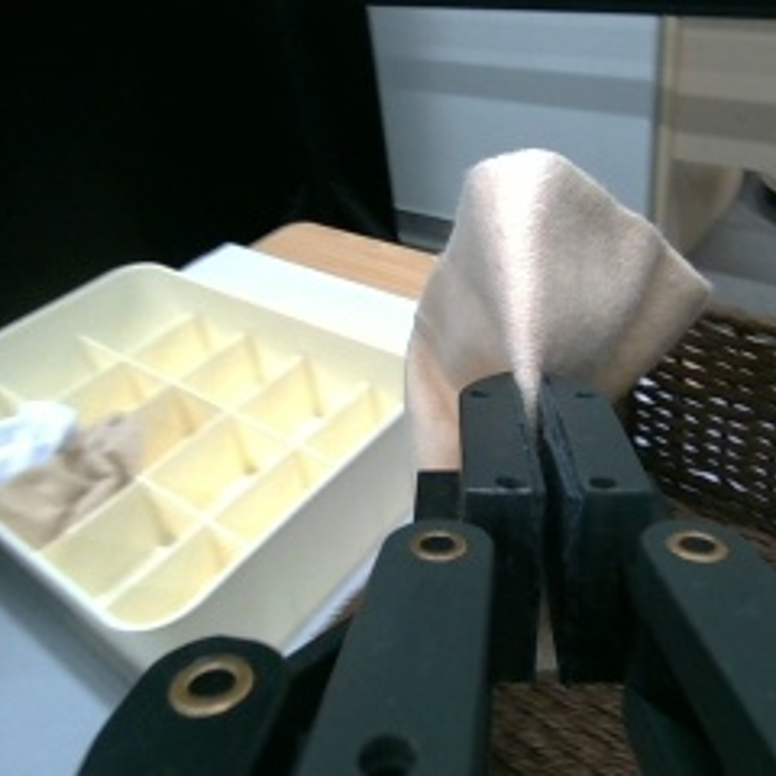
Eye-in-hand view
1. Let me know whether the cloth at column 63, row 489 exceeds 0.047 m in width. Answer in JSON.
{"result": false}
